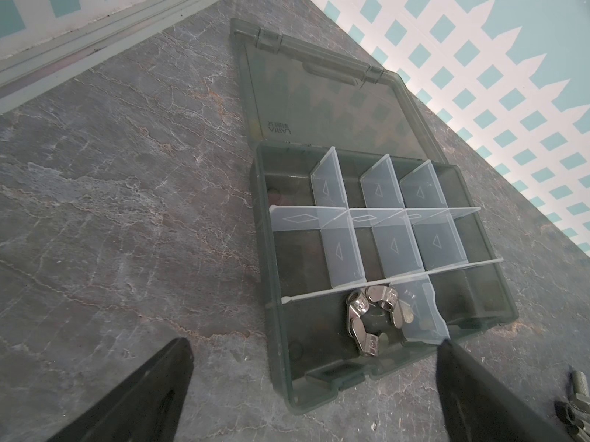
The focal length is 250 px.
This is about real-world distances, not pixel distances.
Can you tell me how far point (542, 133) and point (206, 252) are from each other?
2.064ft

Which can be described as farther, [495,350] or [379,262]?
[495,350]

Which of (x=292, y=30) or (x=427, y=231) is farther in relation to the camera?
(x=292, y=30)

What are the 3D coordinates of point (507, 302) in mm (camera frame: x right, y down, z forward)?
(260, 93, 288)

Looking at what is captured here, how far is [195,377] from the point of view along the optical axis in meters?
0.189

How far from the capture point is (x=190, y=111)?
261 millimetres

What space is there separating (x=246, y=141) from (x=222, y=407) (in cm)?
22.8

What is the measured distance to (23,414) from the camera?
15.4cm

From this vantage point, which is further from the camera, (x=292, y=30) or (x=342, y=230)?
(x=292, y=30)

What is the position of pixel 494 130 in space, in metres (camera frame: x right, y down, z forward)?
(0.411, -0.175, 0.479)

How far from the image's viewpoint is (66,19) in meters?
0.282

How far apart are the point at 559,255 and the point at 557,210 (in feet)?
0.402

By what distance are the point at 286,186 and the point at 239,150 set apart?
0.062 m

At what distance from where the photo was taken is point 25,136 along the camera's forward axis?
0.200 metres

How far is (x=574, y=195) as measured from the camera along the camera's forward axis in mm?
494

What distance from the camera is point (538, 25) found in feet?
1.158

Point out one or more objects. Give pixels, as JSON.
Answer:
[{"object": "organizer box", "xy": [266, 268]}]

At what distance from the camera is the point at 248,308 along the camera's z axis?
0.714ft
